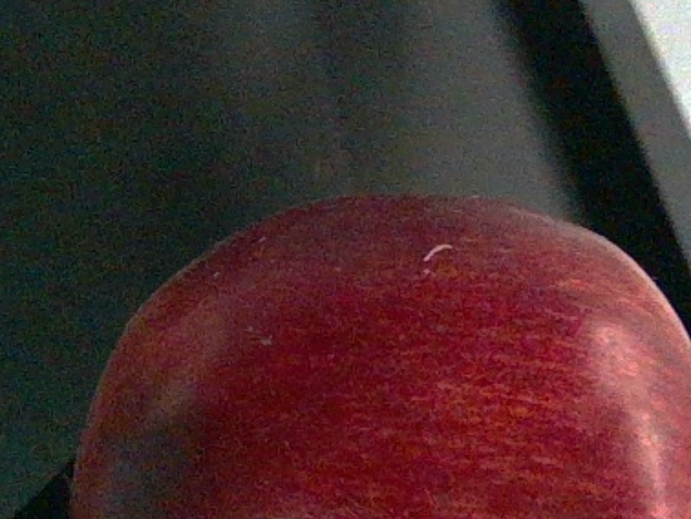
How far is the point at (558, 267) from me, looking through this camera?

7.0 centimetres

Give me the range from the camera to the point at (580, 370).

6.5 centimetres

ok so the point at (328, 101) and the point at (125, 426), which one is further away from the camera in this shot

the point at (328, 101)

